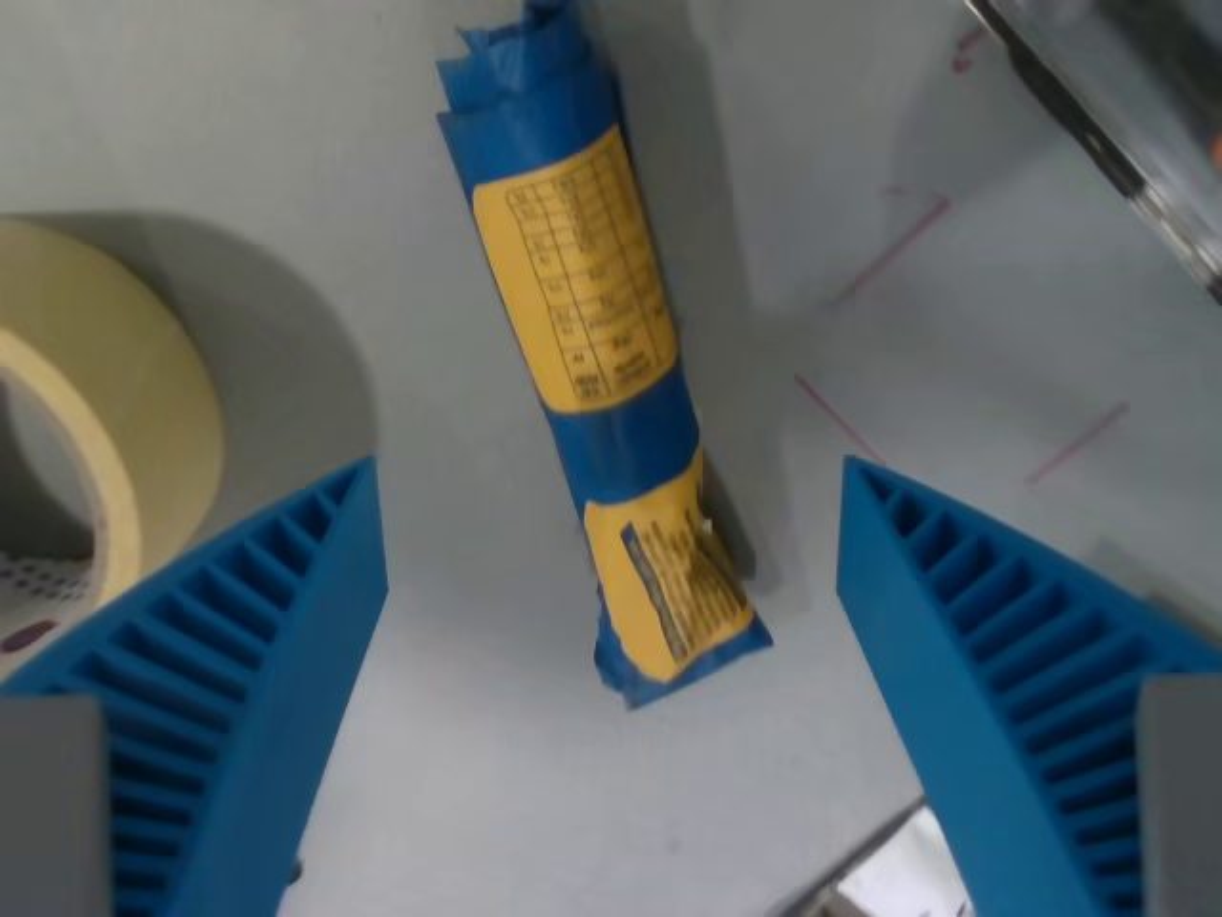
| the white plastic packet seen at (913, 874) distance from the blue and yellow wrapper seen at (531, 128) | 22.8 cm |
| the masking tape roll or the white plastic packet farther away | The white plastic packet |
